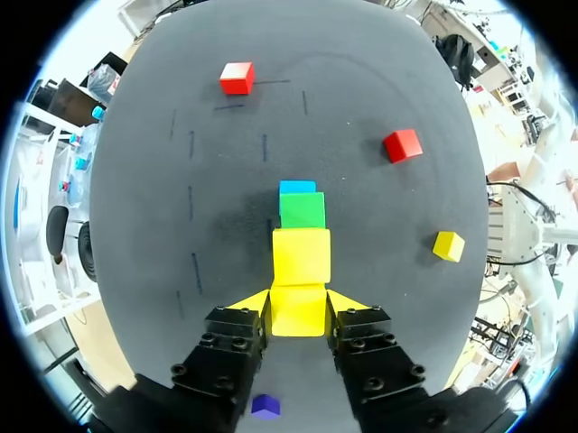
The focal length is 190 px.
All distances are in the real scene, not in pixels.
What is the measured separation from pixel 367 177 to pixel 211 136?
17.7 cm

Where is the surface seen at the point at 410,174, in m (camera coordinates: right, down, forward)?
(0.138, -0.057, 0.199)

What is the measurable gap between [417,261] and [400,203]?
7.7 cm

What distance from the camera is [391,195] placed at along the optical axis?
0.646 ft

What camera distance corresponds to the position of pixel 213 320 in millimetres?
67

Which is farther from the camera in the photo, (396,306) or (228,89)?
(396,306)

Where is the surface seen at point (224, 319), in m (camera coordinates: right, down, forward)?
(-0.031, 0.043, 0.069)

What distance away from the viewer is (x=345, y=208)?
0.192 meters

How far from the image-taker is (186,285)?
17.9 centimetres

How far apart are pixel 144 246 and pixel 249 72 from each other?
0.236 metres

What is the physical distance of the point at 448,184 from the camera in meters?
0.206

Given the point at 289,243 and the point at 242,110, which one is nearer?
the point at 289,243

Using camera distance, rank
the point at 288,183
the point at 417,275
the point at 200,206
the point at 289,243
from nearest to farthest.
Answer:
the point at 289,243
the point at 288,183
the point at 200,206
the point at 417,275

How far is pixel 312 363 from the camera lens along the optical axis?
19.1 centimetres

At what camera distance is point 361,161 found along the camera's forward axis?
194 mm

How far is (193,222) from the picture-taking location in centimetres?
18.0

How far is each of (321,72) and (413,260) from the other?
266mm

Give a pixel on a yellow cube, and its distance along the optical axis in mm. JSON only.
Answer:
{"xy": [298, 311], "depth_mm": 98}
